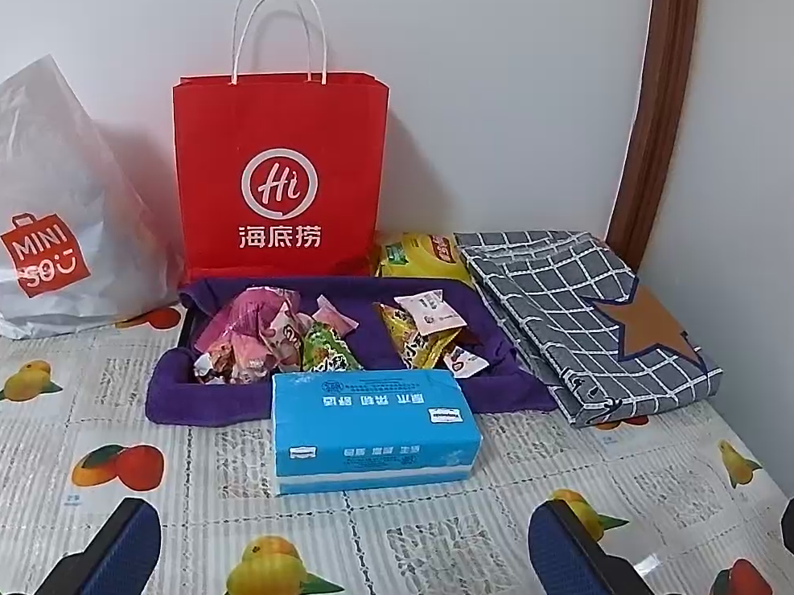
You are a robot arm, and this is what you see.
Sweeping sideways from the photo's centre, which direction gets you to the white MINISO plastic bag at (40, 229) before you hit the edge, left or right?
Left.
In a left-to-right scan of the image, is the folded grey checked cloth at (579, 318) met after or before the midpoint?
After.
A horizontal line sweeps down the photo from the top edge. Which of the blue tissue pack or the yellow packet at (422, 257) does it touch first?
The yellow packet.
